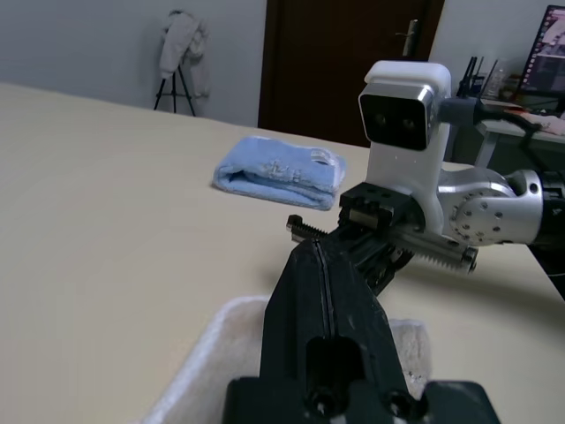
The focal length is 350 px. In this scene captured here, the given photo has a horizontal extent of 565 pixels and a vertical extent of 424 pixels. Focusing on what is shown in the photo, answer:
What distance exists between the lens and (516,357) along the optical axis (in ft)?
0.95

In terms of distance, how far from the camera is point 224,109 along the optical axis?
206.8cm

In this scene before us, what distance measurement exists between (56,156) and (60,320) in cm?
35.2

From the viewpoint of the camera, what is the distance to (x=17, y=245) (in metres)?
0.33

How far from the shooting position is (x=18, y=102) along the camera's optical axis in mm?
750

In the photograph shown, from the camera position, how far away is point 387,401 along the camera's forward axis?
6.6 centimetres

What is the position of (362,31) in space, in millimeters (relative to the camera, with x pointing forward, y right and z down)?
(1743, 403, -921)

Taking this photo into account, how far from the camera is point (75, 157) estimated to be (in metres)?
0.53

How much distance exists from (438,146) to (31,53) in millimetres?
1987

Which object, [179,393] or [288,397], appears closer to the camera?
[288,397]

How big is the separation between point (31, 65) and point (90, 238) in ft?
5.73

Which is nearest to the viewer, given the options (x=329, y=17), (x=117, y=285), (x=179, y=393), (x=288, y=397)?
(x=288, y=397)

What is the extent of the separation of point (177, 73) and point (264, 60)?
1.649 ft

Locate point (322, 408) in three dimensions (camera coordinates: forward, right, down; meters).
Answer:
(0.064, 0.007, 0.036)

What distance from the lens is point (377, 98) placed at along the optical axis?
216mm

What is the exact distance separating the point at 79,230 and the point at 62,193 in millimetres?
98

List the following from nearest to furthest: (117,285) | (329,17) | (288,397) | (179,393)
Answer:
(288,397) → (179,393) → (117,285) → (329,17)

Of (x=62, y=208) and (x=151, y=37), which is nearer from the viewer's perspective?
(x=62, y=208)

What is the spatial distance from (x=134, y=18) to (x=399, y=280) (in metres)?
2.12

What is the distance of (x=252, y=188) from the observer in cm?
46.9

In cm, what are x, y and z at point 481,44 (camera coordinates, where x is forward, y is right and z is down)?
(167.2, 96.4, -82.2)

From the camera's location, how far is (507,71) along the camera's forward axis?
5.516 ft
